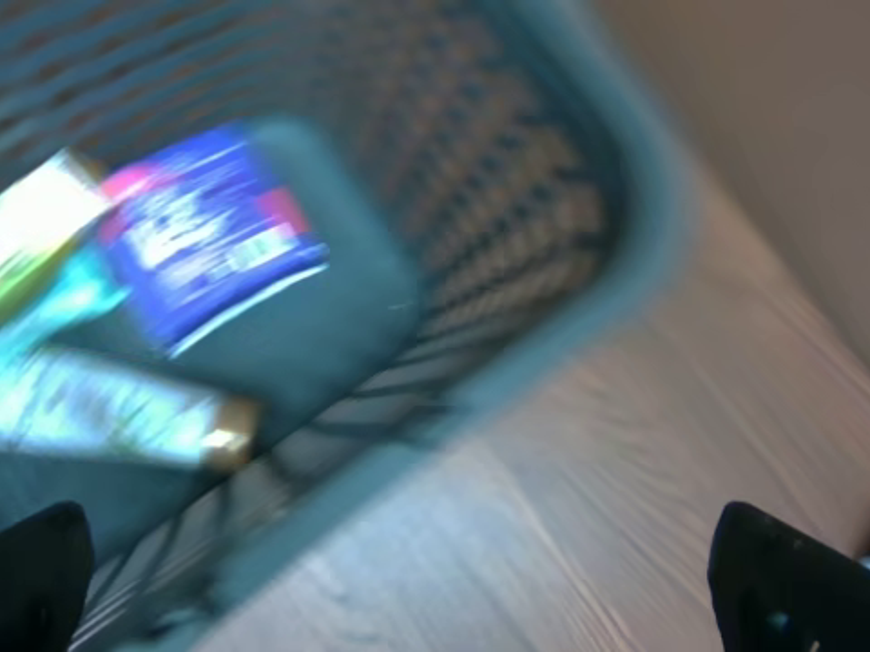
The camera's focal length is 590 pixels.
- Determine whether the crinkled pale green wipes packet @ <2, 281> is positioned to the right of the gripper in the frame.
A: No
B: Yes
- A
- If the gripper moves 20 cm in the direction it points, is it still short of the purple packet @ <209, 241>, or not?
A: Yes
B: No
- A
- How far do the fingertips need to slide left or right to match up with the purple packet @ <209, 241>?
A: right: 12.5 cm
B: left: 12.5 cm
- B
- If I'm looking through this camera, how far away is the crinkled pale green wipes packet @ <2, 281>?
A: 69.0 cm
B: 37.6 cm
- B
